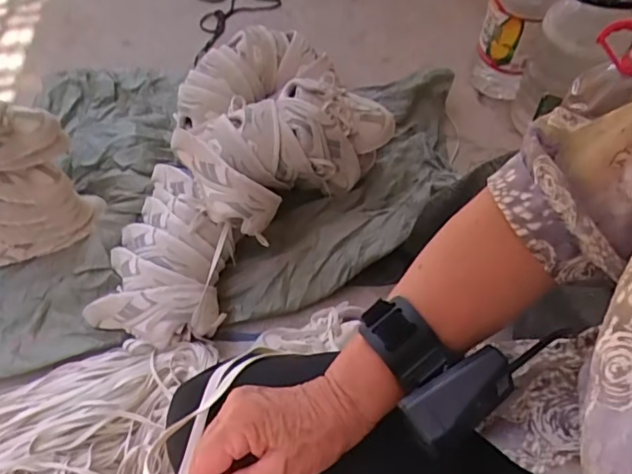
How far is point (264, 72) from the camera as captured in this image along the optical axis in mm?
1158

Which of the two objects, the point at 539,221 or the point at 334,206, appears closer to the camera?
the point at 539,221

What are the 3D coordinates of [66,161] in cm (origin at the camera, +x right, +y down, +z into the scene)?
(-54.0, -16.4, 115.8)

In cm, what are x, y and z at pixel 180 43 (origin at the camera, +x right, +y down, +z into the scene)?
(-36.1, -51.5, 142.7)

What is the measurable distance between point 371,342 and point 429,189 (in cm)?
63.5

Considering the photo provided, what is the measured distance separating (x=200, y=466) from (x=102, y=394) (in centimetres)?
51.2

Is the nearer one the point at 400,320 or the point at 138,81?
the point at 400,320

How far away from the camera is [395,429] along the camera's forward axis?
34.2cm

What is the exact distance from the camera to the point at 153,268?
0.848 m

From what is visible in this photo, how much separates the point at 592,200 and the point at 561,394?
0.409 feet

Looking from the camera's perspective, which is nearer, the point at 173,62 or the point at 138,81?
the point at 138,81

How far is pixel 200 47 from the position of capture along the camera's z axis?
1481 millimetres

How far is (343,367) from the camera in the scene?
1.118 feet

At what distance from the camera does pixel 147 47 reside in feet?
4.838

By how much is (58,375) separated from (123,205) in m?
0.369

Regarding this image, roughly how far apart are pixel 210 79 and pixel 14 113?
0.370m

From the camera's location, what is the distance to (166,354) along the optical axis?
808 mm

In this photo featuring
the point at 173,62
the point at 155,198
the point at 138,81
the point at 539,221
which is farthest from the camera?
the point at 173,62

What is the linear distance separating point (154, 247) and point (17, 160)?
0.970ft

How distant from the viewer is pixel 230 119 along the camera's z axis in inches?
35.60

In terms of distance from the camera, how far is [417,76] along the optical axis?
1295 mm

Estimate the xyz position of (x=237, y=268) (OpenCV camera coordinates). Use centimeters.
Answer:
(-14.6, 6.0, 99.7)

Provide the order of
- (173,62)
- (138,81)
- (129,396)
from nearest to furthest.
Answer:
(129,396) < (138,81) < (173,62)
